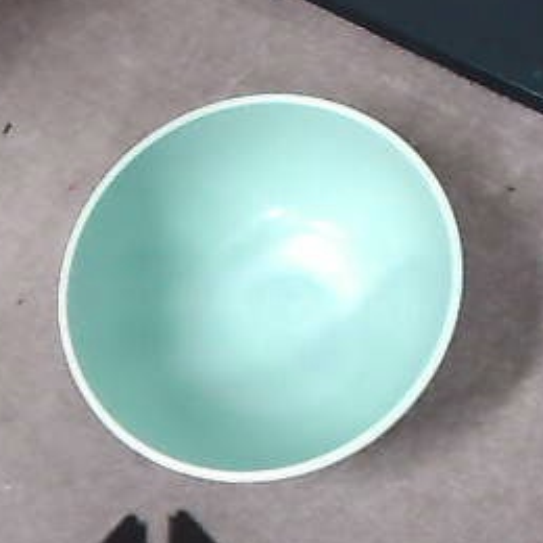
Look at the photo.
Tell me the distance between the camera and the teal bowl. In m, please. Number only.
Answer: 0.332
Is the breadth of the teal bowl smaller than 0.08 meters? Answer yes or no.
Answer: no
